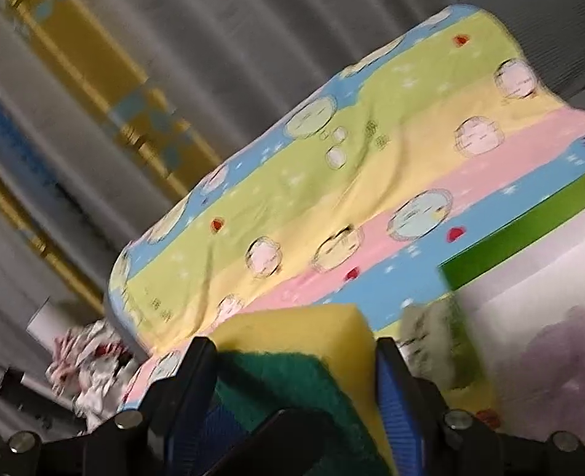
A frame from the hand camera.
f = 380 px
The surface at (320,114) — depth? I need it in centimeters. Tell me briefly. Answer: The surface at (320,114) is at a depth of 67.5 centimeters.
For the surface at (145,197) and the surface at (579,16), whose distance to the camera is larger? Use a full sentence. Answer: Checking the surface at (145,197) against the surface at (579,16), the farther from the camera turns out to be the surface at (145,197).
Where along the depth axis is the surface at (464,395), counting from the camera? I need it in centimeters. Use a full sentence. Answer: Along the camera's viewing axis, the surface at (464,395) is 25.1 centimeters out.
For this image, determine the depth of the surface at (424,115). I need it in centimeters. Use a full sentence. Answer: The distance between the lens and the surface at (424,115) is 56.8 centimeters.
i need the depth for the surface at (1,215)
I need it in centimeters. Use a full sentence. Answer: The picture puts the surface at (1,215) at a depth of 115.6 centimeters.
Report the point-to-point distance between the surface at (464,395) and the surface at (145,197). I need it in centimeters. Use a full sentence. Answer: The segment joining the surface at (464,395) and the surface at (145,197) has a length of 114.7 centimeters.
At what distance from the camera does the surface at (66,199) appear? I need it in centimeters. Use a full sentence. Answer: Looking through the camera, the surface at (66,199) is about 118.7 centimeters away.
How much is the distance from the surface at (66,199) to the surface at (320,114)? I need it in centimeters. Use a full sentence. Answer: As the crow flies, the surface at (66,199) to the surface at (320,114) is 100.7 centimeters.
